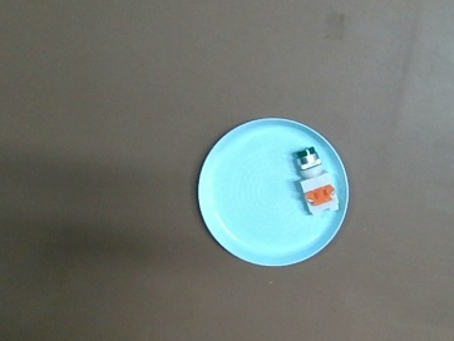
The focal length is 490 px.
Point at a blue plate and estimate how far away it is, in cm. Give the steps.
Position in the image: (253, 209)
Opposite edges: (198, 191), (348, 191)
Apparent size = 348 − 198 = 150 px
Real size ≈ 18.4 cm
Depth = focal length × real size ÷ apparent size = 490 × 18.4 ÷ 150 = 60.1 cm
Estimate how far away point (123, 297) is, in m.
0.64
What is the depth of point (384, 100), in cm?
58.8
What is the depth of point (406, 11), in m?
0.57
